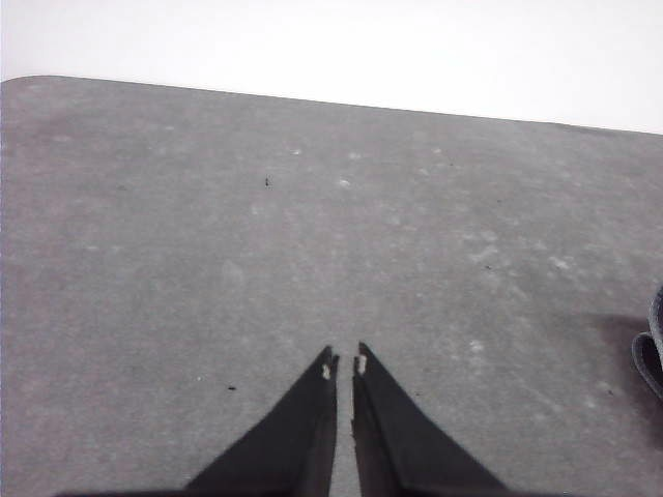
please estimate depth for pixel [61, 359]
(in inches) 9.9 inches from the camera.
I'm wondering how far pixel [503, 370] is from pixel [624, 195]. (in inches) approx 14.4 inches
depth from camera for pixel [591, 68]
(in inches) Roughly 28.0 inches from the viewpoint.
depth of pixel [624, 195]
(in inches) Estimated at 21.5 inches.
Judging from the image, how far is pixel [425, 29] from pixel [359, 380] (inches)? approx 25.9 inches
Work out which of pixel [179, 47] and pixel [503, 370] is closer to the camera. Pretty sure it's pixel [503, 370].
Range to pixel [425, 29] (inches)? About 26.1 inches from the camera.
